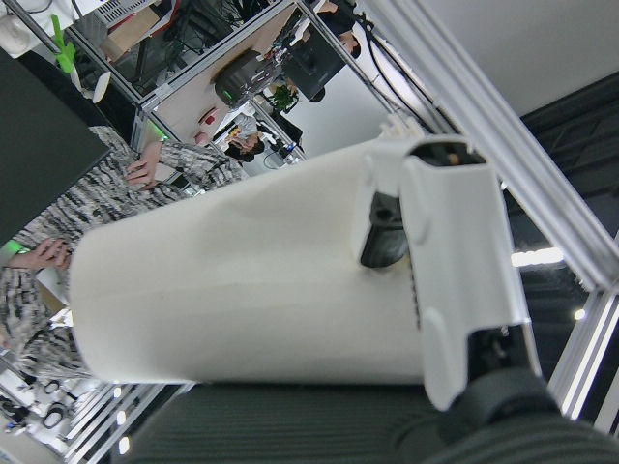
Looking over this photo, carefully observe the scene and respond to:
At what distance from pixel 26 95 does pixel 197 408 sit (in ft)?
1.519

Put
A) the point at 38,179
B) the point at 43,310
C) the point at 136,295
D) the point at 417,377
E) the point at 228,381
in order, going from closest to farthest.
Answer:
the point at 417,377, the point at 228,381, the point at 136,295, the point at 38,179, the point at 43,310

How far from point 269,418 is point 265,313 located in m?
0.031

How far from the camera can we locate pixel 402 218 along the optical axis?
106 millimetres

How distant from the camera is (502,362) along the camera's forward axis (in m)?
0.088

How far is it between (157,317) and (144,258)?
0.088 feet

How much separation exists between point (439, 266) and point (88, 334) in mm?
146

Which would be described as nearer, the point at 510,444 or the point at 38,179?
the point at 510,444

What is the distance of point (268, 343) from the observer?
141mm

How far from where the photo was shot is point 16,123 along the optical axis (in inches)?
18.16

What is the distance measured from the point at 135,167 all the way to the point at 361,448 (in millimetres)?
1190

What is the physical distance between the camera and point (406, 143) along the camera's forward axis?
0.340 ft

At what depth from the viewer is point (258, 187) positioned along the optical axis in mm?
147

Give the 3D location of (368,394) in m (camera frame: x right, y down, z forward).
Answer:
(0.018, 0.049, 0.137)

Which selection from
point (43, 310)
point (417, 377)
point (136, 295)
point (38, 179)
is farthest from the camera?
point (43, 310)

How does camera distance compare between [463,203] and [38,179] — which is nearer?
[463,203]

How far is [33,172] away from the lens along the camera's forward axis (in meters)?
0.459

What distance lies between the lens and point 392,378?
0.133 metres

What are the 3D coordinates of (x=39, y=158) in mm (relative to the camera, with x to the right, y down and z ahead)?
(-281, -80, 463)

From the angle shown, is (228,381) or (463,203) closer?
(463,203)

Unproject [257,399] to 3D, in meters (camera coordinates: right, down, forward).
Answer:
(-0.017, 0.053, 0.146)

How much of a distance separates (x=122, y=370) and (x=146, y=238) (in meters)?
0.055

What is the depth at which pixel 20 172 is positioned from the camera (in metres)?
0.455
